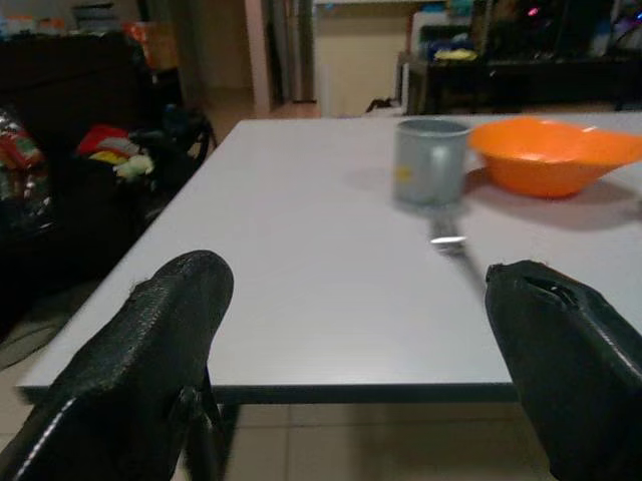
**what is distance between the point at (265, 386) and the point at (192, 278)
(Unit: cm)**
About 17.2 cm.

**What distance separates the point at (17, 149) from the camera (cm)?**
About 124.6 cm.

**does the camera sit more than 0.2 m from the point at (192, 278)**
No.

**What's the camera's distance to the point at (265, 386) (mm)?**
About 236 mm.

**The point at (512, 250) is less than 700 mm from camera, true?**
Yes.

